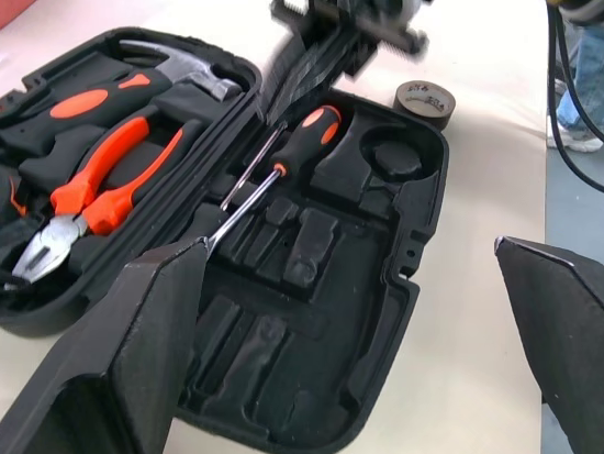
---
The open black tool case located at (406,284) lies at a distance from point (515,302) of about 132 mm.
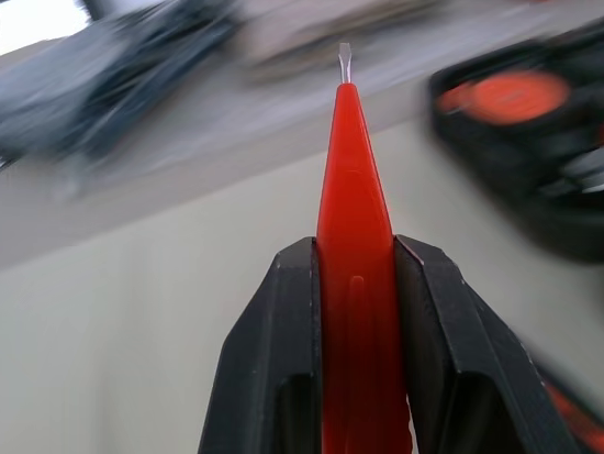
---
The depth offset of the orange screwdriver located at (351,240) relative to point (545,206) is -75 mm.
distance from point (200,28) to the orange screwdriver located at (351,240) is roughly 313 mm
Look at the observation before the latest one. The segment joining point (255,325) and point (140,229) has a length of 82 mm.
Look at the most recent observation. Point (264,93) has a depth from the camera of 327 mm.
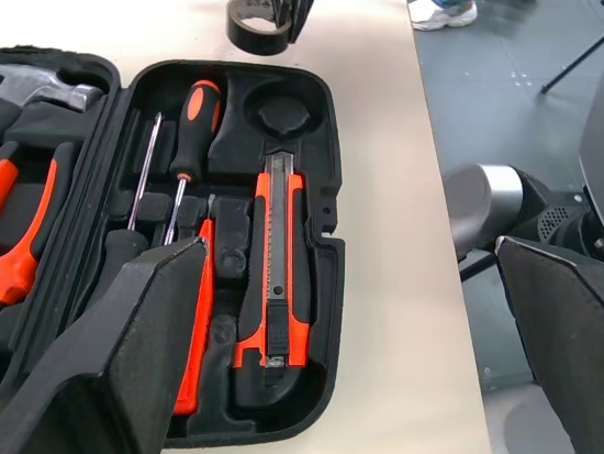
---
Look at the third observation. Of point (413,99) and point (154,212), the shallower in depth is point (154,212).
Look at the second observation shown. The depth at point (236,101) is 326 mm.
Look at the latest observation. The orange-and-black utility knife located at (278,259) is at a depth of 244 mm.
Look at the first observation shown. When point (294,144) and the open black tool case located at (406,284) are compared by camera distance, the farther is point (294,144).
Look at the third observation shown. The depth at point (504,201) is 396 mm.
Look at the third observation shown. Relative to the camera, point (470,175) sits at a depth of 427 mm.
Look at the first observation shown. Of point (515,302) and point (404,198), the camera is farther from point (404,198).
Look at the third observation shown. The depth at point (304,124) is 301 mm.
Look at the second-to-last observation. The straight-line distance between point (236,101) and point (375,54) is 117 mm.
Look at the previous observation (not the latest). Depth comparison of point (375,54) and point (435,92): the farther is point (375,54).
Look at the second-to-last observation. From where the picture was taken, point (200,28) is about 342 mm away.
